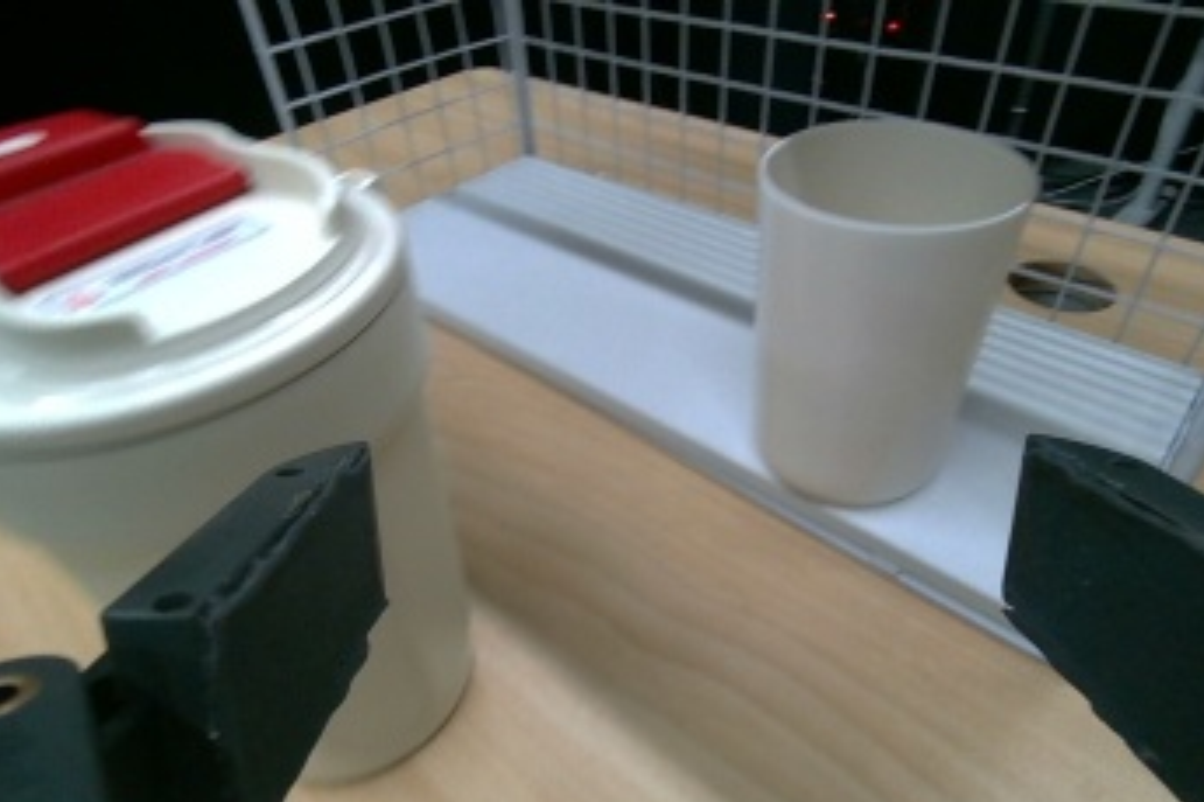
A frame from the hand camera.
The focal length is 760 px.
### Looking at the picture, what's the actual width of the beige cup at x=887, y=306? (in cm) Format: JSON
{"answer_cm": 6.4}

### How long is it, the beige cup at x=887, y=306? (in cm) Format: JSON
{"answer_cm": 11.9}

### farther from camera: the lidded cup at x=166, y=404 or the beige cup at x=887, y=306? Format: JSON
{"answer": "beige cup"}

